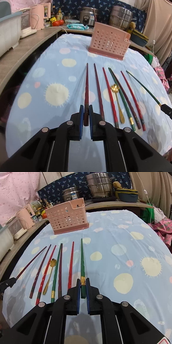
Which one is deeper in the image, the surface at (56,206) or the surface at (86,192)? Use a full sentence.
As for the surface at (86,192) and the surface at (56,206), the farther away is the surface at (86,192).

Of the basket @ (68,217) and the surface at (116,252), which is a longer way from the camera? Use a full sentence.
Between the surface at (116,252) and the basket @ (68,217), the one that lies farther from the camera is the basket @ (68,217).

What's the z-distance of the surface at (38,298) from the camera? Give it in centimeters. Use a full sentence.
The z-distance from the camera to the surface at (38,298) is 17.1 cm.

